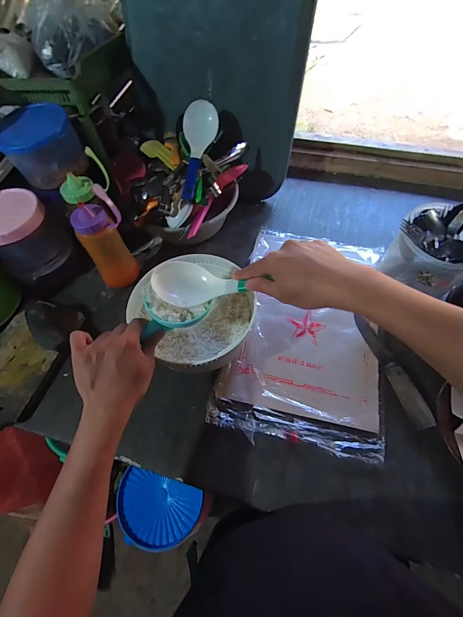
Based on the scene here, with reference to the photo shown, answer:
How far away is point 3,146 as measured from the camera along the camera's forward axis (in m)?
0.54

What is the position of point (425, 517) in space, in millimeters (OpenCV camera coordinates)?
(272, 293, 409)

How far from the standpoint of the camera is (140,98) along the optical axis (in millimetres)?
678

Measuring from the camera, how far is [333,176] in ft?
2.67

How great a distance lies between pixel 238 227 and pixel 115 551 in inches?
52.00

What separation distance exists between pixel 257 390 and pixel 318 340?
15.2 cm

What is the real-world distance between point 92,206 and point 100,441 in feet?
1.26

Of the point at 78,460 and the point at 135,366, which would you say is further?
the point at 135,366

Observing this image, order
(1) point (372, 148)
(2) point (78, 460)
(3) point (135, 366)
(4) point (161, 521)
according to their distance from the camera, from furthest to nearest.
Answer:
(4) point (161, 521) → (1) point (372, 148) → (3) point (135, 366) → (2) point (78, 460)

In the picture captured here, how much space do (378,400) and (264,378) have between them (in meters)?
0.19

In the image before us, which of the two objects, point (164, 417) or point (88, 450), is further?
point (164, 417)

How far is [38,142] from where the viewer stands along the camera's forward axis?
0.56m

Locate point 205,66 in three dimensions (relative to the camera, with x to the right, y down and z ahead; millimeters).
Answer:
(-53, -502, 606)

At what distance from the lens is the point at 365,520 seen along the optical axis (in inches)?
16.14

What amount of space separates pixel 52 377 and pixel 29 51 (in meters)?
0.64

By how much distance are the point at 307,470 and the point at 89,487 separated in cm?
30.3

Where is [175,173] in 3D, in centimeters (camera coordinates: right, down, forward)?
(-11.0, -26.5, 57.5)

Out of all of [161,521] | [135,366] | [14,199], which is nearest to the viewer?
[135,366]

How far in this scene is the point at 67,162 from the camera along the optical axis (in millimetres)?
594

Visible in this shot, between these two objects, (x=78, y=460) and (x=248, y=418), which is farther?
(x=248, y=418)

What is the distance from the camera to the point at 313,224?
705mm

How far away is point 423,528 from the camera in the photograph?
1.319 ft

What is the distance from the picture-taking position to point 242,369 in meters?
0.52
